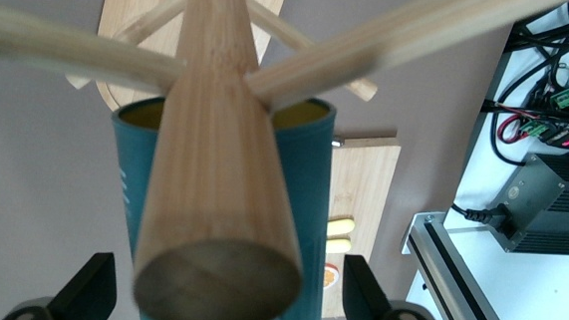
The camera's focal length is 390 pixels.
- For the fingertips to meet the cup seen at (306, 186), what sideways, vertical and forward/back shift is required (m)? Leave out the unit. Count right and up and forward as positive.
= [0.02, 0.05, -0.06]
